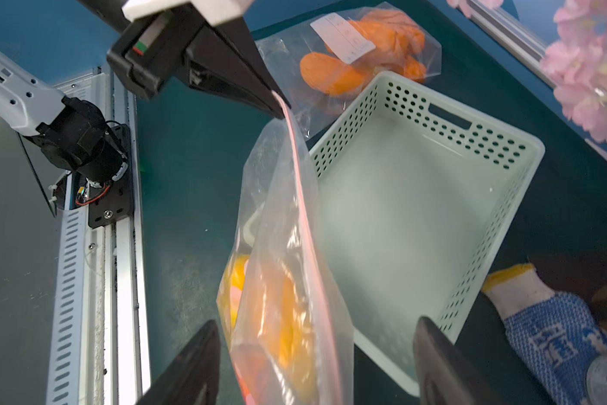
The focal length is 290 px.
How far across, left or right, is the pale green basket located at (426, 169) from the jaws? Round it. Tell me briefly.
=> About 7 inches right.
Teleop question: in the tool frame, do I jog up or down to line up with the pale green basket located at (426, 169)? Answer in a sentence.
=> Shift down.
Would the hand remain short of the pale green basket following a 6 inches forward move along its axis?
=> yep
